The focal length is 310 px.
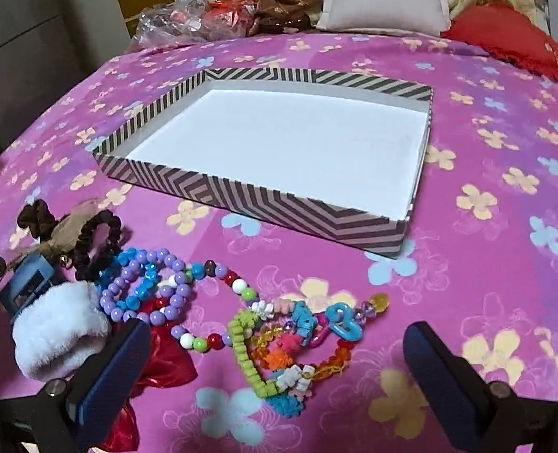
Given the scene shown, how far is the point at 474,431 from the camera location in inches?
2.13

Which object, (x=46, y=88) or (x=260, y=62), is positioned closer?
(x=260, y=62)

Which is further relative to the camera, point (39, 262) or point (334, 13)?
point (334, 13)

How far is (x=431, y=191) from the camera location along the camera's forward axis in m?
0.235

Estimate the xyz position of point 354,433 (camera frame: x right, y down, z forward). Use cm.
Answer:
(3.9, 10.5, 12.8)

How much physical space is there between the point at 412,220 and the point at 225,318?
0.151 metres

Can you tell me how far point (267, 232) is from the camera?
0.753 feet

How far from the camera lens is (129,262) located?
0.227 m

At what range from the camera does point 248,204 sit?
0.225m

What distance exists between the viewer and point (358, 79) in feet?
1.090

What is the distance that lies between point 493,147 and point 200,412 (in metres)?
0.359

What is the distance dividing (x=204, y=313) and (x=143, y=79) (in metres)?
0.620

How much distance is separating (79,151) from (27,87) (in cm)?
107.9

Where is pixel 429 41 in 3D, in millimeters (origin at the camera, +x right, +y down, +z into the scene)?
(293, -360, 465)

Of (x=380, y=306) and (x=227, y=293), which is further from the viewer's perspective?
(x=227, y=293)

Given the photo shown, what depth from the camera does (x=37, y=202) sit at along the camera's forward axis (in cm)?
23.1

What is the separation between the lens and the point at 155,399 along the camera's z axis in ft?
0.497

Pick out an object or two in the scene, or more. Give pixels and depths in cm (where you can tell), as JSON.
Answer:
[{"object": "red shiny bow", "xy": [162, 363], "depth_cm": 15.6}, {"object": "white fluffy band", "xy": [56, 332]}, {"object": "red cushion", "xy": [514, 41]}, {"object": "shallow zigzag-striped box", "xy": [263, 197], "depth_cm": 21.0}]
